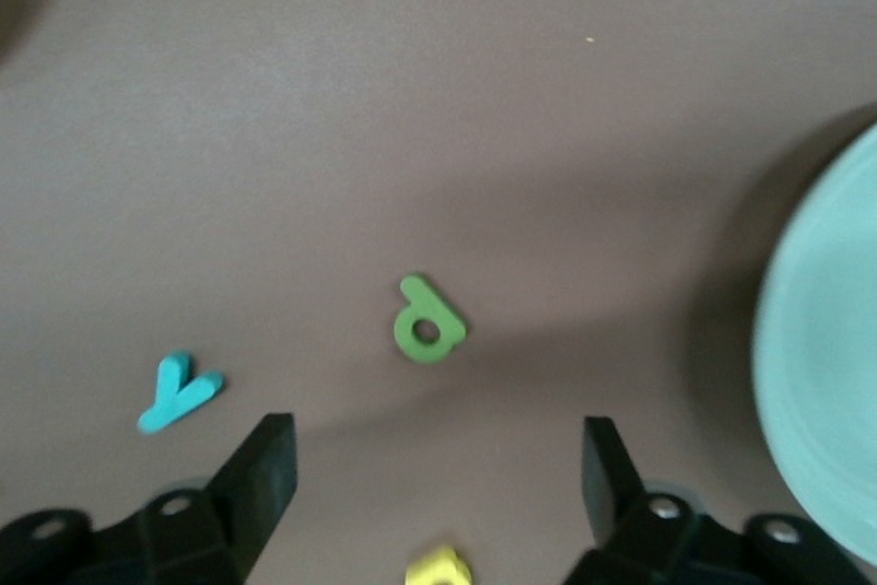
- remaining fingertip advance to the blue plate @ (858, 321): 6 centimetres
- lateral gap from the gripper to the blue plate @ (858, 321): right 16 centimetres
